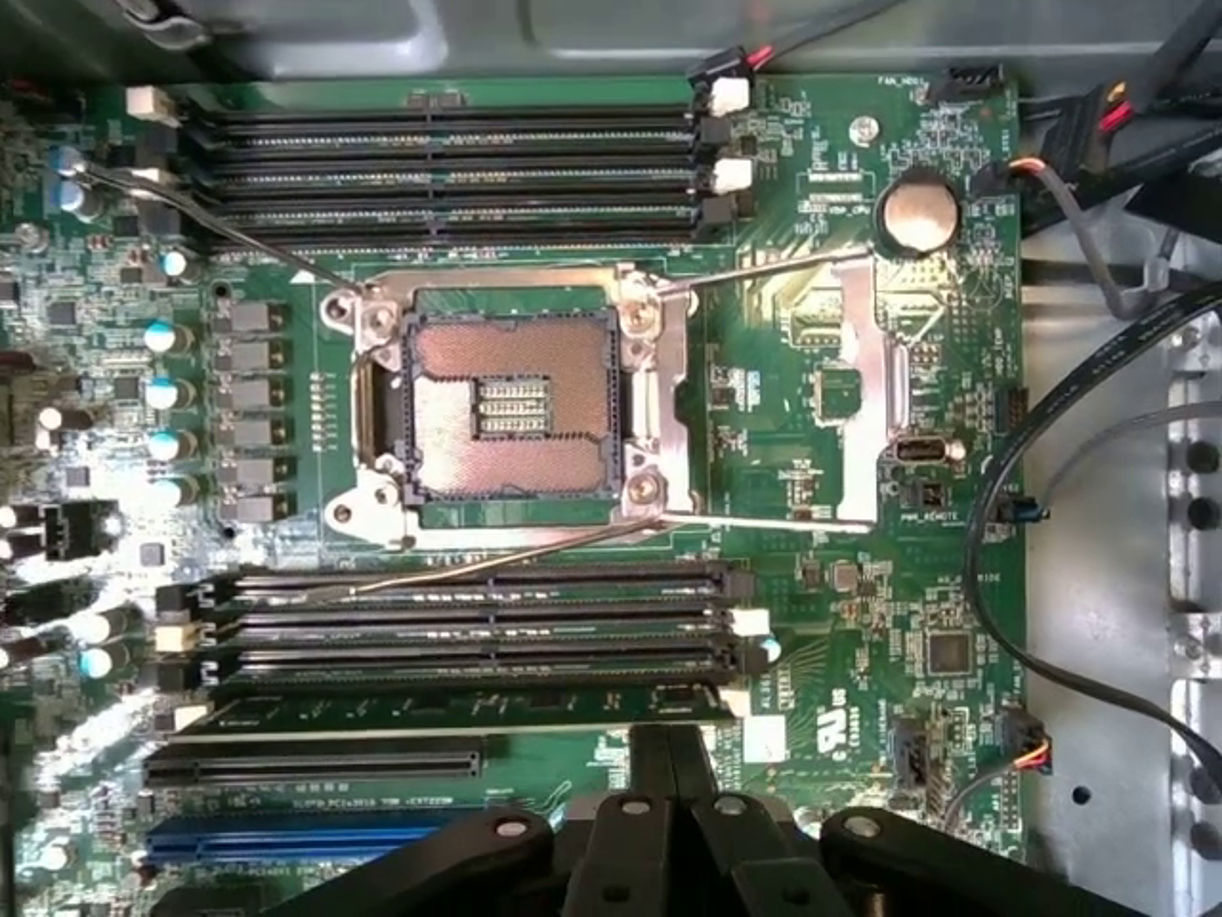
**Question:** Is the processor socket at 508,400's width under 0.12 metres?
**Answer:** Yes.

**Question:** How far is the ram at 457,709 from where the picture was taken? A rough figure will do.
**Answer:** 0.19 metres.

